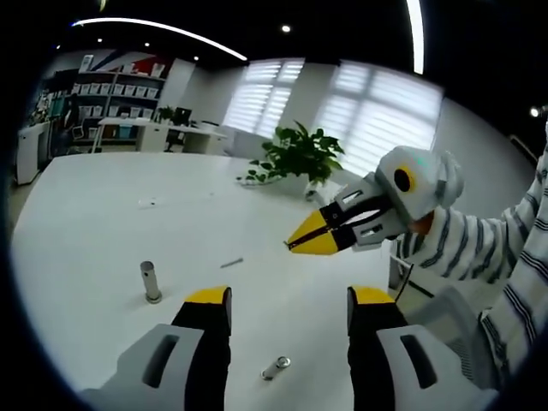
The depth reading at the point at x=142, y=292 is 18.0 centimeters.
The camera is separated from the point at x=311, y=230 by 18.8 centimeters.
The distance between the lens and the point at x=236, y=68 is 348.1 centimeters.
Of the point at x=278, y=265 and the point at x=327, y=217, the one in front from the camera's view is the point at x=327, y=217.
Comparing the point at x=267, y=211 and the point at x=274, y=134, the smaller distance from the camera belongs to the point at x=267, y=211.
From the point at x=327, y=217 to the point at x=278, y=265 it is 21.9 centimeters.
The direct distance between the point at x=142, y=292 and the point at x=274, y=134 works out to 298.1 centimeters.
